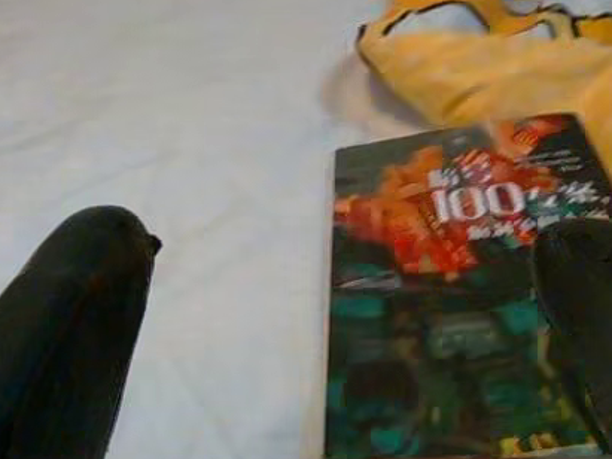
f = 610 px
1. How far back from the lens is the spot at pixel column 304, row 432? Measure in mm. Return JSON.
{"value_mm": 234}
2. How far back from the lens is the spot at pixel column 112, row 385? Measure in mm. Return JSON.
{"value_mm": 84}
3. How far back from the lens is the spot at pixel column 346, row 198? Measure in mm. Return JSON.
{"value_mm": 319}
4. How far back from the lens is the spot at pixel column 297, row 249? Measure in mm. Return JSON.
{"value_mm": 302}
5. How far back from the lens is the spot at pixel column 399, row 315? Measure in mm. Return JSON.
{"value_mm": 254}
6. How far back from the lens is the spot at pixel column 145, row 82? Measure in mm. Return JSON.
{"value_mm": 496}
